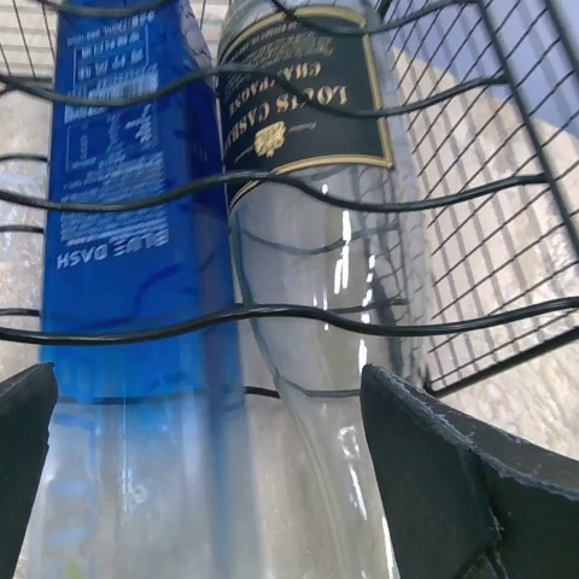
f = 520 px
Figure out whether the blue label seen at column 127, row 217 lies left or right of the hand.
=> left
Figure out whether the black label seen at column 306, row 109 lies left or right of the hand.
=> right
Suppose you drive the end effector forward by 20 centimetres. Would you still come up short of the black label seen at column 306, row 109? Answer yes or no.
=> no
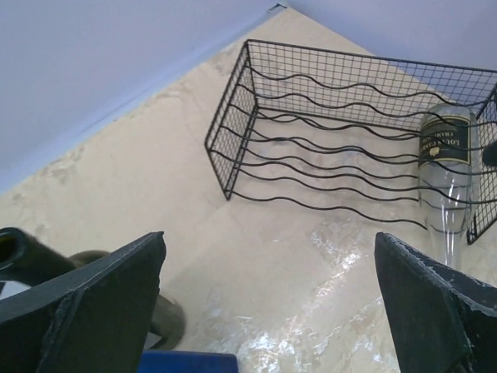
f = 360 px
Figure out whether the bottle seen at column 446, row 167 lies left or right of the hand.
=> right
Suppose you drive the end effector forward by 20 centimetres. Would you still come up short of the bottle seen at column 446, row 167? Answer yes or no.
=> yes
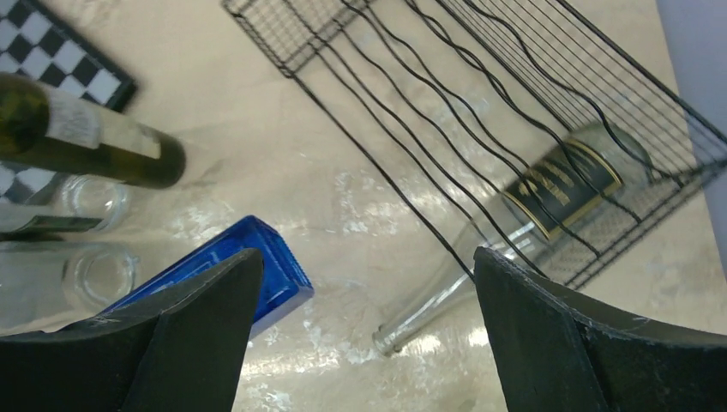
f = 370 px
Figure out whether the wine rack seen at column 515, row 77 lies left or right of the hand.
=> right
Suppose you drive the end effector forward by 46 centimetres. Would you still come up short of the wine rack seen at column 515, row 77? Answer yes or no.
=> no
